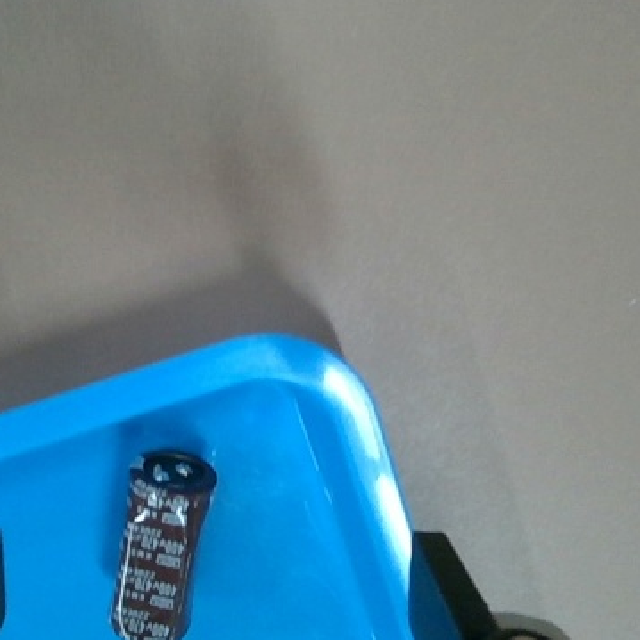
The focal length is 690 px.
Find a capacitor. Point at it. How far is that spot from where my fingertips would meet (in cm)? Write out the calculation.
Where the fingertips would meet: pixel (206, 570), depth ≈ 16.4 cm
Capacitor: pixel (161, 549), depth ≈ 22.4 cm
Ahead = object depth − fingertip depth = 22.4 − 16.4 = 6.0 cm
Right of the fingertips ≈ -1.9 cm
Down from the fingertips ≈ 1.6 cm
Total distance = √(ahead² + right² + down²) = √(6.0² + (-1.9)² + 1.6²) = 6.5 cm
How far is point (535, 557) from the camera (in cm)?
26.7
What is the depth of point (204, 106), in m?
0.218
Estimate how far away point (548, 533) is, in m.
0.264
